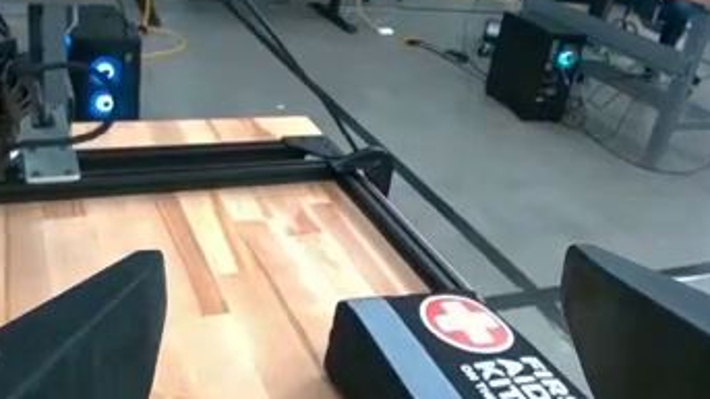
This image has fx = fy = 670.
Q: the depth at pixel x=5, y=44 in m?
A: 0.573
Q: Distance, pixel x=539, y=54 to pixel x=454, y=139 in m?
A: 0.689
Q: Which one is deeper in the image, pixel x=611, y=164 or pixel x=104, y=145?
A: pixel x=611, y=164
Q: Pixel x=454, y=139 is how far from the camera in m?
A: 3.320
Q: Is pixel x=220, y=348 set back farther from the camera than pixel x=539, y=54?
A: no
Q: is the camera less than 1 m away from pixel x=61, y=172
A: yes
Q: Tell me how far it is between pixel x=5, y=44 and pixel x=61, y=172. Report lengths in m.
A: 0.135
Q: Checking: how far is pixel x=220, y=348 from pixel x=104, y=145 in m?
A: 0.356
